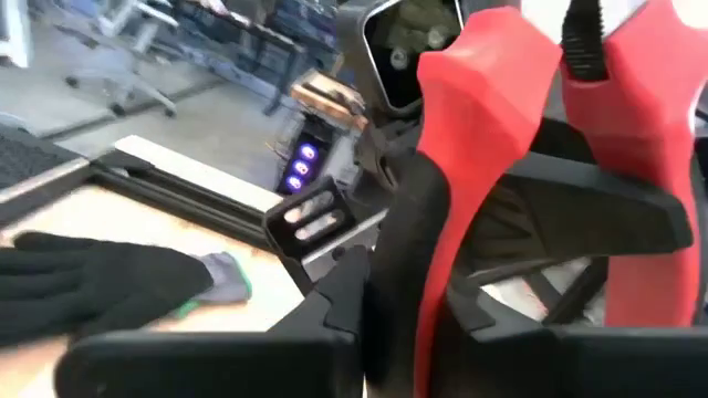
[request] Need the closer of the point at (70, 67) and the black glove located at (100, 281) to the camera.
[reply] The black glove located at (100, 281).
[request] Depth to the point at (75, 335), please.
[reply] Around 29 cm.
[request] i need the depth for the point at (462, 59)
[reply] Around 6 cm.
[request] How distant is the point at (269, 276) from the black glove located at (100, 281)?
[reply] Around 20 cm.
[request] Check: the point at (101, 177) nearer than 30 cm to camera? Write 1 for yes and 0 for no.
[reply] 0
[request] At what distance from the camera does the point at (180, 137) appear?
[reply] Around 282 cm.
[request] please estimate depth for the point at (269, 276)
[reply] Around 48 cm.
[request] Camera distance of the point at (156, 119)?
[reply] Around 290 cm.
